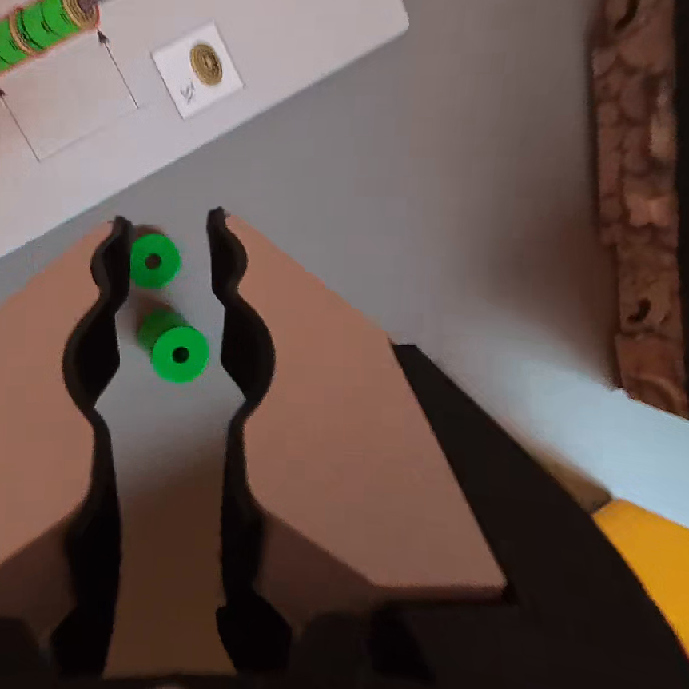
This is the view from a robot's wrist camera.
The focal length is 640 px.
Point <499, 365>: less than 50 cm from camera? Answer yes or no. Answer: yes
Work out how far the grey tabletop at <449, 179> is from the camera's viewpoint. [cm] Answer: That's 21.8 cm.
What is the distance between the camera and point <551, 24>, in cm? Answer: The depth is 22.0 cm.
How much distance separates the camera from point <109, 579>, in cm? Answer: That's 19.9 cm.
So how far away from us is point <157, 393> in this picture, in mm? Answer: The camera is 191 mm from point <157, 393>.
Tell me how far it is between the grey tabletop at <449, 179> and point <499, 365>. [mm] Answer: I'd say 70 mm.
